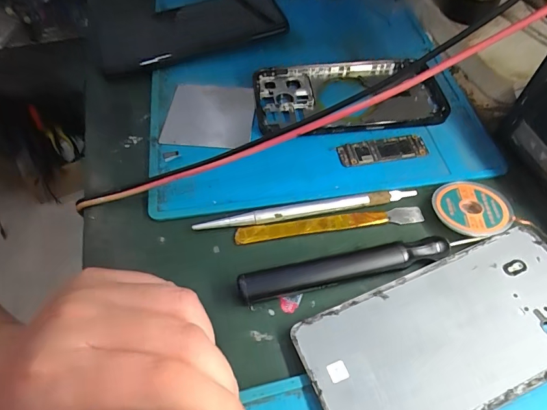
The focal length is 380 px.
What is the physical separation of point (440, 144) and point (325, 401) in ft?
0.63

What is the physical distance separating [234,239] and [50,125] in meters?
1.16

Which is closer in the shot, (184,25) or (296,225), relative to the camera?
(296,225)

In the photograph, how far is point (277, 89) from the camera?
11.76 inches

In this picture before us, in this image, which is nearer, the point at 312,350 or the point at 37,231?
the point at 312,350

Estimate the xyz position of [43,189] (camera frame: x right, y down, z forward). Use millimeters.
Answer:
(-682, -47, 1116)

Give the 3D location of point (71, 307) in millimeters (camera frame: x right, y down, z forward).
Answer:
(-84, 42, 156)

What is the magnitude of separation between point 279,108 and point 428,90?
0.396 ft

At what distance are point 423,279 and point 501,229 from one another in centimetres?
5.7

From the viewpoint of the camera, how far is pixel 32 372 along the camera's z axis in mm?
135

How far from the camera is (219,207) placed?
246 mm

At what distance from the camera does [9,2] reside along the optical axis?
2.599 feet

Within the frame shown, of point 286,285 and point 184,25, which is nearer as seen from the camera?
point 286,285

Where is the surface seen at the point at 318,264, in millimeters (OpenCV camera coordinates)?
(25, 33, 211)

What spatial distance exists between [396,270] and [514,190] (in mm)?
114

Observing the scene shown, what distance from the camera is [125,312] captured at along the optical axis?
161 millimetres

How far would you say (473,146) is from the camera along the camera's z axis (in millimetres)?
272

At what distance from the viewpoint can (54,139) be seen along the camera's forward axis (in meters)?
1.16

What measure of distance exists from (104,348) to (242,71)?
0.881 ft

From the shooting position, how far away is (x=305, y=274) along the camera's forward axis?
0.21 metres

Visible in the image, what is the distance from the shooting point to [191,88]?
0.975 ft

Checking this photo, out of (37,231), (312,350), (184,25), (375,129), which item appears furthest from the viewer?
(37,231)

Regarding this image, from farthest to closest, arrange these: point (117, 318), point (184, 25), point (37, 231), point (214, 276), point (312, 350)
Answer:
point (37, 231) → point (184, 25) → point (214, 276) → point (312, 350) → point (117, 318)
